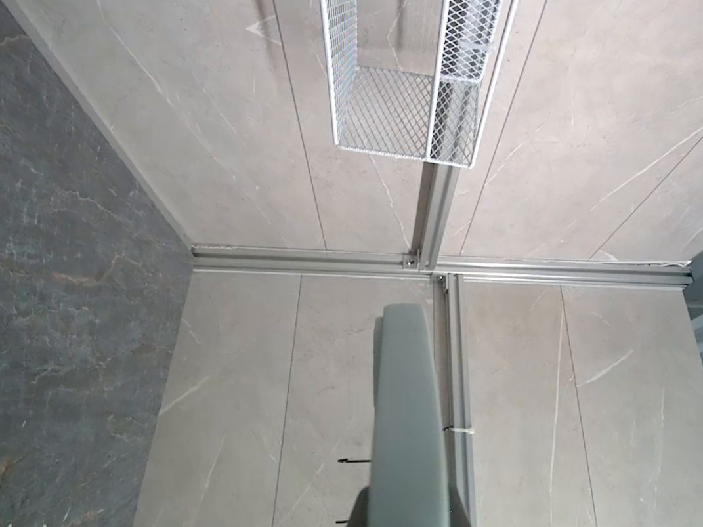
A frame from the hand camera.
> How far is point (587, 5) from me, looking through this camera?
382 millimeters
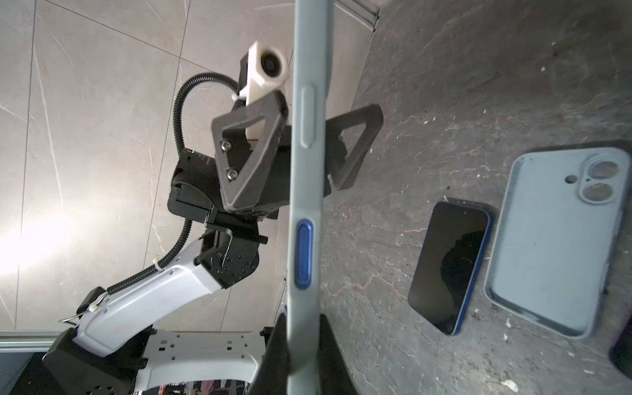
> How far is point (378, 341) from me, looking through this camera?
362 millimeters
